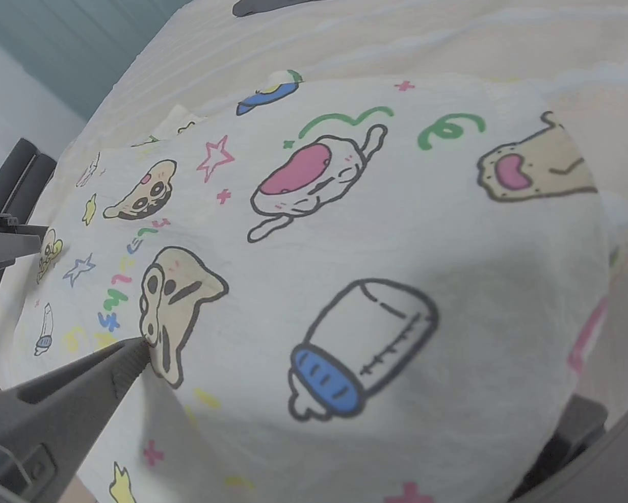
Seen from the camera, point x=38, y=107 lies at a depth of 1045 mm.
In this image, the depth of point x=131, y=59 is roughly 1136 mm.
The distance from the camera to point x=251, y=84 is 195 mm.
